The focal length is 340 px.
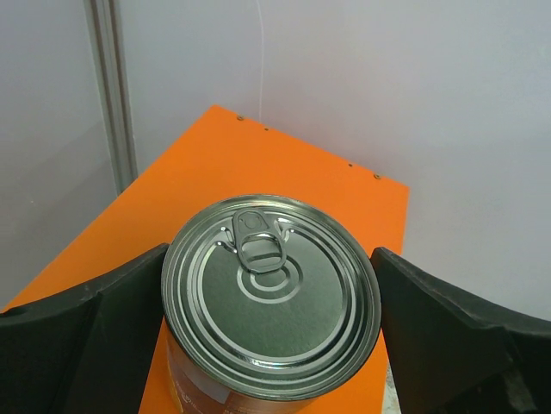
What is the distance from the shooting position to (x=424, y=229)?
1.654 feet

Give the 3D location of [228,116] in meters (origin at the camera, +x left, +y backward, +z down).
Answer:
(0.055, -0.372, -0.106)

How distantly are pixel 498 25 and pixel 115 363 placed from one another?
0.397 meters

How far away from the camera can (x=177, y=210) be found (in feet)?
0.903

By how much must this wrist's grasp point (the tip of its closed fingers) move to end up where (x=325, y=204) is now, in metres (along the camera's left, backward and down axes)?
(-0.050, -0.171, -0.025)

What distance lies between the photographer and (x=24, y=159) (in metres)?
0.417

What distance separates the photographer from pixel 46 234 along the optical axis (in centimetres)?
51.0

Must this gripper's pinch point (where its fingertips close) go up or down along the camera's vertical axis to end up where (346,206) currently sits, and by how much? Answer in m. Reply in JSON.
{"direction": "up", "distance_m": 0.024}

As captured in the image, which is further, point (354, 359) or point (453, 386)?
point (354, 359)

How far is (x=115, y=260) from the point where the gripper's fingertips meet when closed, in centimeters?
14.1

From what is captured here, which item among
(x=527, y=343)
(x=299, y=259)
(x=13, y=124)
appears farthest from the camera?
(x=13, y=124)

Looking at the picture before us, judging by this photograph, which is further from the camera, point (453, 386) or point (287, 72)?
point (287, 72)

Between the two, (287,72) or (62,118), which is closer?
(287,72)

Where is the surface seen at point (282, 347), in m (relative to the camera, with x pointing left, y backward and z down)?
(-0.002, -0.108, 0.044)

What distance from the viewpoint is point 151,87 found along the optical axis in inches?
19.10

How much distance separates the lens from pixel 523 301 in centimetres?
54.0

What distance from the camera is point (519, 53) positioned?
0.319 m

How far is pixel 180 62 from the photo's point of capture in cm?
44.1

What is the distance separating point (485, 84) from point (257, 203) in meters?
0.327

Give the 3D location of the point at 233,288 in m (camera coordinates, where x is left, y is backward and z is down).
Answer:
(0.016, -0.119, 0.027)

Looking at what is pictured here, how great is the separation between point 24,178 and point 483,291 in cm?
70.6

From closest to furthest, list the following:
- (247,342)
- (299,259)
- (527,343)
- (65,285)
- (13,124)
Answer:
(527,343), (247,342), (299,259), (65,285), (13,124)

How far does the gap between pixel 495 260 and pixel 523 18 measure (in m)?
0.334

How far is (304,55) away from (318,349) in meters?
0.355

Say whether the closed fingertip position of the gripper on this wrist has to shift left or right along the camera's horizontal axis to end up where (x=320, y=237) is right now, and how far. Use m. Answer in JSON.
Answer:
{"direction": "right", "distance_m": 0.022}

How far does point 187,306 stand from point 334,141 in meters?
0.375

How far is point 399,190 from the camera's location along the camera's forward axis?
1.184 ft
